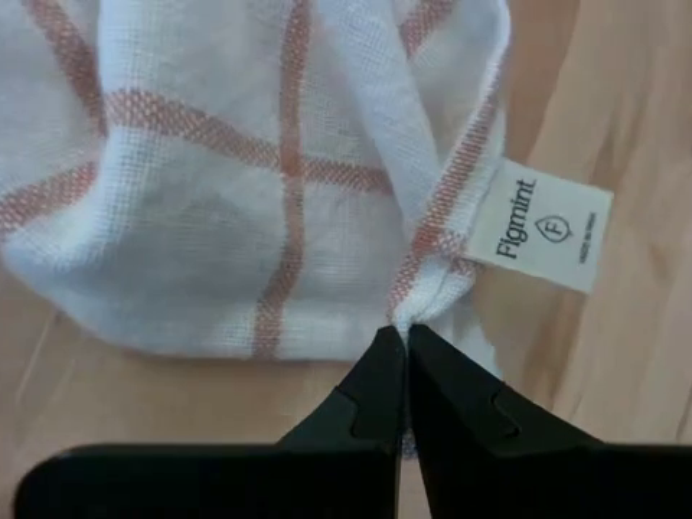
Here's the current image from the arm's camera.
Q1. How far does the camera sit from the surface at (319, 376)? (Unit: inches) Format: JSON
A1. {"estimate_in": 4.9}

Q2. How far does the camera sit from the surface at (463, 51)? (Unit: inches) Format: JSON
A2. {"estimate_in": 5.0}

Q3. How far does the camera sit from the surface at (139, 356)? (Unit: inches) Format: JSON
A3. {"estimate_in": 4.2}

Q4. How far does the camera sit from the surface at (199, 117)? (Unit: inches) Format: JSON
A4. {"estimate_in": 4.0}

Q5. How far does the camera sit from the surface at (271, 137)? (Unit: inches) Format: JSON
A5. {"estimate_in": 4.5}

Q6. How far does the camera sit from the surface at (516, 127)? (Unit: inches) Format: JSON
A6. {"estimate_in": 5.8}

